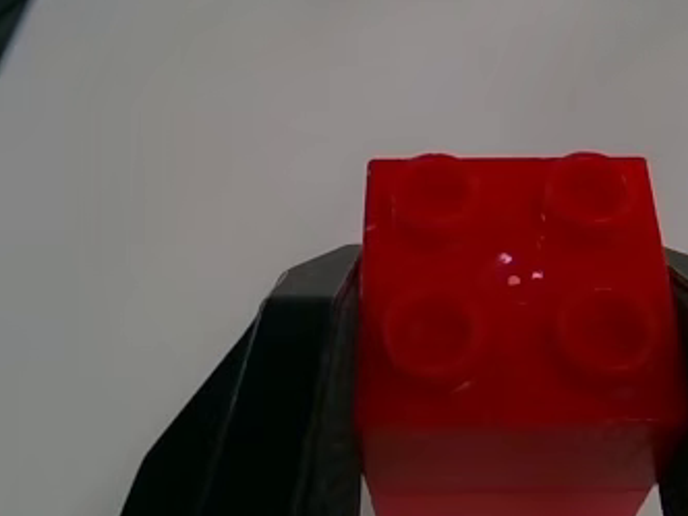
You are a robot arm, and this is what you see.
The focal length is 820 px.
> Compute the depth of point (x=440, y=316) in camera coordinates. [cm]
8 cm.
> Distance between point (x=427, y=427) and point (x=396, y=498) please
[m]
0.02 m.
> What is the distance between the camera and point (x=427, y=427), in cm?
8 cm.
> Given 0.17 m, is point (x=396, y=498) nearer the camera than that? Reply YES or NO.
YES.
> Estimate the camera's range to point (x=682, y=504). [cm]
8 cm.
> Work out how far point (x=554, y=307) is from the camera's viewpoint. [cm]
8 cm.
